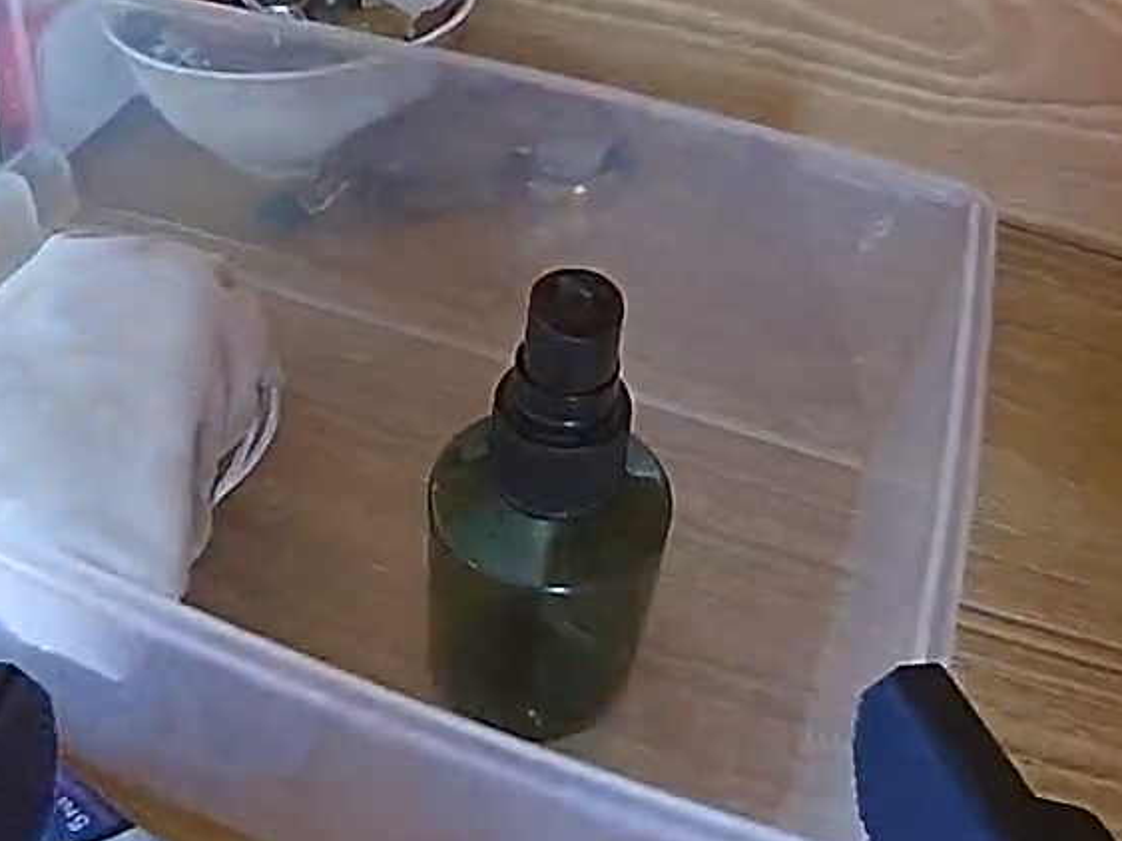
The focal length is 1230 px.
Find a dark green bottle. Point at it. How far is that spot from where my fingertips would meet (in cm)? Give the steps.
Where the fingertips would meet: pixel (460, 708), depth ≈ 12.9 cm
Dark green bottle: pixel (551, 505), depth ≈ 19.3 cm
Ahead = object depth - fingertip depth = 19.3 - 12.9 = 6.4 cm
Right of the fingertips ≈ 1.5 cm
Down from the fingertips ≈ -1.5 cm
Total distance = √(ahead² + right² + down²) = √(6.4² + 1.5² + (-1.5)²) = 6.7 cm
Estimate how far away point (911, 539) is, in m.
0.193
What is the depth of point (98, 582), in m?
0.165
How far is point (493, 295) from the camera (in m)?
0.318
